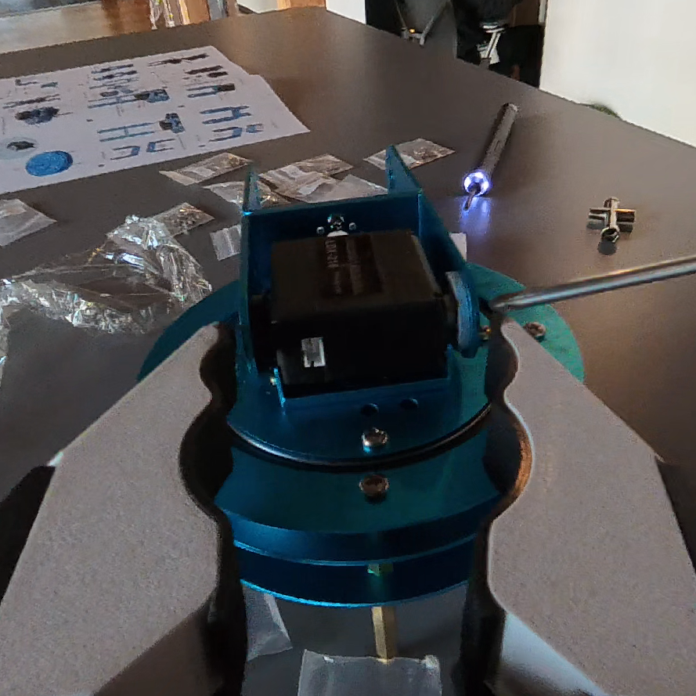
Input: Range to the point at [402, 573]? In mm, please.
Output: 142 millimeters or so.
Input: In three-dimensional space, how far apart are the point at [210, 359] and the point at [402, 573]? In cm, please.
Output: My estimate is 6.7 centimeters.
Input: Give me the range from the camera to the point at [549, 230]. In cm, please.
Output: It's 38.6 centimeters away.
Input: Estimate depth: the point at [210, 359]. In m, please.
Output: Approximately 0.119 meters.
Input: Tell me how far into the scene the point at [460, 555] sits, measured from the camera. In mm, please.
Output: That's 143 millimeters.
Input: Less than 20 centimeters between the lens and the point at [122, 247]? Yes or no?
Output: no
